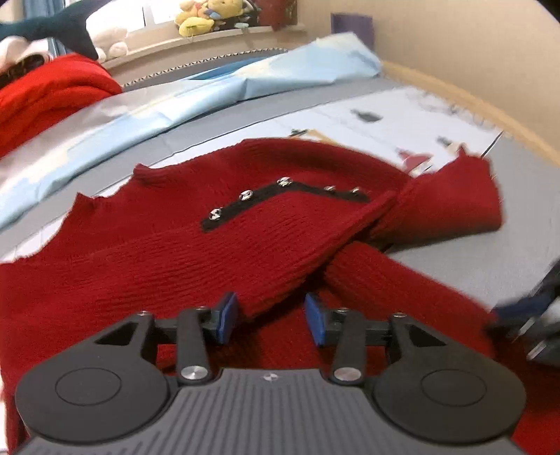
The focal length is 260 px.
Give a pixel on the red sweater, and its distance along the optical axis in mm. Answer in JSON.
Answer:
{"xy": [147, 252], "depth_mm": 208}

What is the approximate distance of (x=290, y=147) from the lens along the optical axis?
277 mm

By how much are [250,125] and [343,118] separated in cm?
18.2

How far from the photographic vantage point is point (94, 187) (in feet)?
1.217

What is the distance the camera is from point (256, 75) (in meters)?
0.612

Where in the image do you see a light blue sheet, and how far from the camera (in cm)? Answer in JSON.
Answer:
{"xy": [217, 87], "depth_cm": 56.8}

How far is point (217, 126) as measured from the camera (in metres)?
0.469

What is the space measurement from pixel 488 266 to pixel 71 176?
2.241 feet

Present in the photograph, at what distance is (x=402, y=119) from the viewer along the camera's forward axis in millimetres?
464

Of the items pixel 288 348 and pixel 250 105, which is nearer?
pixel 288 348

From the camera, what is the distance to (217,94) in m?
0.527

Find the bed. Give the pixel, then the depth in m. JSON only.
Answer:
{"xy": [490, 252], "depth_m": 0.227}

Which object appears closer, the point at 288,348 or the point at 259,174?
the point at 288,348

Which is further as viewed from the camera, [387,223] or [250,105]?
[250,105]

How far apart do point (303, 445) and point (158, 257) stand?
196 millimetres

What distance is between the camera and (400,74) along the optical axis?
682 millimetres

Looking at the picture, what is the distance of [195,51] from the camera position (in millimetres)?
929

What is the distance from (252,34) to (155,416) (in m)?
1.399

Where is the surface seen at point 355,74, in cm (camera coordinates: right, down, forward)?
(25.1, -48.1, 65.4)

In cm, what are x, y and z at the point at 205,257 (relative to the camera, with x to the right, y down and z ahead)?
(-5.3, 1.9, 19.9)
